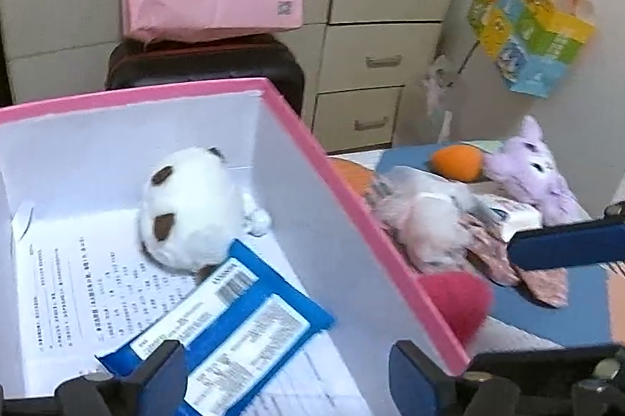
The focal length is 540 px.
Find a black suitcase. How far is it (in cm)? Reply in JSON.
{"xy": [254, 55], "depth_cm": 95.4}
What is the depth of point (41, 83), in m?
0.995
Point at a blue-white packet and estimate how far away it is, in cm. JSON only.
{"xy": [242, 322], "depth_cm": 32.2}
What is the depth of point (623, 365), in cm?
12.2
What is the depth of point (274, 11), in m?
0.925
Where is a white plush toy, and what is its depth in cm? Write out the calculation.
Pixel: (194, 212)
Opposite edges: (157, 168), (225, 257)
Span in the image = sqrt((225 - 157)**2 + (257 - 168)**2) = 112 px
Real span ~ 7.4 cm
Distance = focal length * real span / span in the image = 540 * 7.4 / 112 = 35.7 cm
